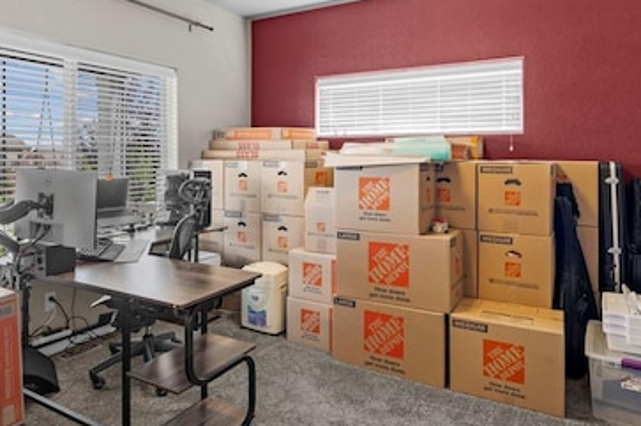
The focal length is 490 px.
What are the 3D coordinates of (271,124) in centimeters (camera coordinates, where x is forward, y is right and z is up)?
(493, -52, 92)

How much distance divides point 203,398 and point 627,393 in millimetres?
2061

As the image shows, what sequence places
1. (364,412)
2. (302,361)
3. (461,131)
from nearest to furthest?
1. (364,412)
2. (302,361)
3. (461,131)

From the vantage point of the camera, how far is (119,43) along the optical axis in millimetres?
3508

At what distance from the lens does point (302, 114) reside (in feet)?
15.6

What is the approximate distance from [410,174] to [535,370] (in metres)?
1.20

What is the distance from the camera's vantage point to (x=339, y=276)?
10.5 ft

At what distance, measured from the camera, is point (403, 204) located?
2.98m

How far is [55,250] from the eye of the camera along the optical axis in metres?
2.29

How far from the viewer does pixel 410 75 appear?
4.24 m

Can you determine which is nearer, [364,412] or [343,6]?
[364,412]

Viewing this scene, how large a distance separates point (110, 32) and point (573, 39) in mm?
3422

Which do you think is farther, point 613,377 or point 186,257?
point 186,257

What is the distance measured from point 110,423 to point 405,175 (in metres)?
2.03

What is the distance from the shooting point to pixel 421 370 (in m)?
2.96

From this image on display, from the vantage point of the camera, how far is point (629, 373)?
259cm

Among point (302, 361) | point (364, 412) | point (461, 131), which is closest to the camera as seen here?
point (364, 412)

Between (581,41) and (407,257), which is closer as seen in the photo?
(407,257)

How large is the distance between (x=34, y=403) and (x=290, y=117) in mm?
3220

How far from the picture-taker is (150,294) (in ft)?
6.64

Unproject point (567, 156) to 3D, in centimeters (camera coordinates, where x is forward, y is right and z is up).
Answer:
(375, 181, 44)

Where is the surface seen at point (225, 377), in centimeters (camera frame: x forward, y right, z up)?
(292, -56, -94)

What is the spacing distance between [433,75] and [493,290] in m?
1.94
